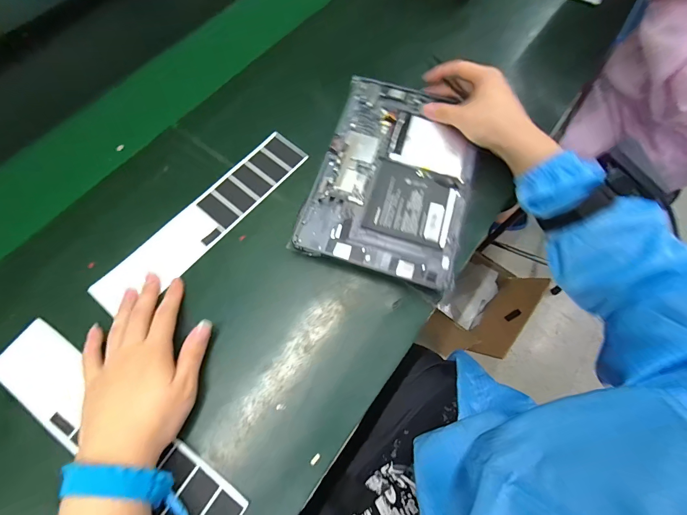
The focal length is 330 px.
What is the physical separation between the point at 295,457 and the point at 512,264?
0.955m

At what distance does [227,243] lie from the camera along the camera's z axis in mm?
360

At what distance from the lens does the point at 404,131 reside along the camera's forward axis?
0.405 m

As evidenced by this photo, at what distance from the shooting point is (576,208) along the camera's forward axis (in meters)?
0.343

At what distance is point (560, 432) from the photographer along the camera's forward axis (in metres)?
0.234

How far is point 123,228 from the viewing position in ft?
1.203

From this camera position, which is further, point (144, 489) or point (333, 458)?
point (333, 458)

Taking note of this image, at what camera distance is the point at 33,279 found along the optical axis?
346 mm

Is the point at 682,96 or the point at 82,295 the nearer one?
the point at 82,295

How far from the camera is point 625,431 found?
0.204 metres

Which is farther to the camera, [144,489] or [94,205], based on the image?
[94,205]

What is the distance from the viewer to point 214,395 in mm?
310

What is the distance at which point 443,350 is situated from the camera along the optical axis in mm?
879

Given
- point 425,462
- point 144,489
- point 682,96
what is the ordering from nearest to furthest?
point 144,489 < point 425,462 < point 682,96

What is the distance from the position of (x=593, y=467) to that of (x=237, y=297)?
1.024 ft

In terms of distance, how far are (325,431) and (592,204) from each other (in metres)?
0.349

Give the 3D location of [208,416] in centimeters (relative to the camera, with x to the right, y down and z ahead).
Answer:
(-12.3, 14.5, 30.2)

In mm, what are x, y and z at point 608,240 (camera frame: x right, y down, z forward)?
(270, -17, 337)

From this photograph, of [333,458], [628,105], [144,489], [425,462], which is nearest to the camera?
[144,489]

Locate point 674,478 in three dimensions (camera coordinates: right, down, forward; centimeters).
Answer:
(17.4, 11.6, 17.4)

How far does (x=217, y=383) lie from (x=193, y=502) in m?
0.092

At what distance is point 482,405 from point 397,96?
41.6 centimetres

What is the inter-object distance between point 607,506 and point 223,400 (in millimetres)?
289
